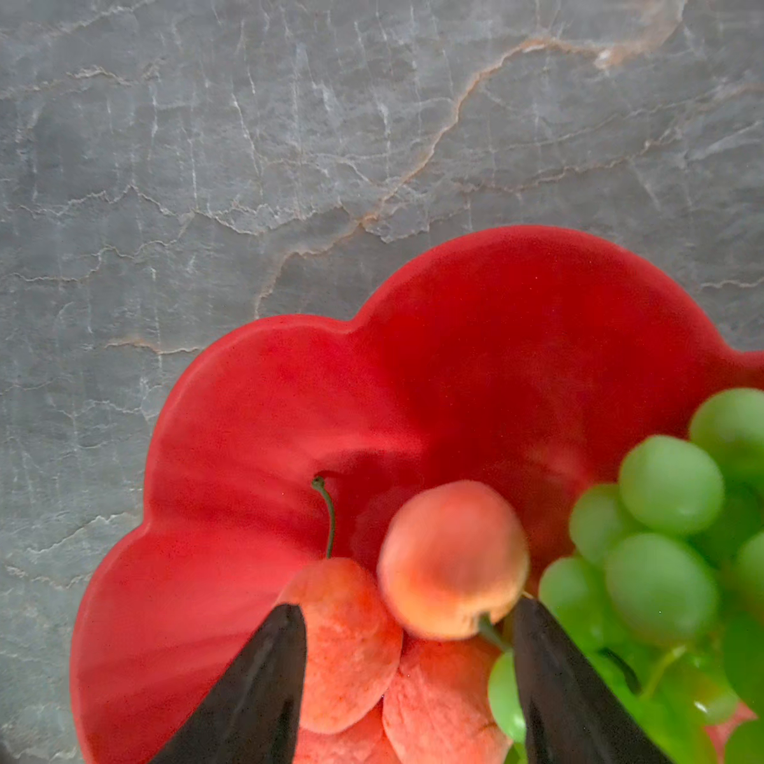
TCP correction for the red scalloped fruit bowl at [528, 351] (mm): right by 33; up by 40
the peach at [353, 632] target offset from the jaw tips (mm): left by 15; down by 21; forward by 13
forward gripper travel left to the red scalloped fruit bowl at [528, 351] (mm): 50
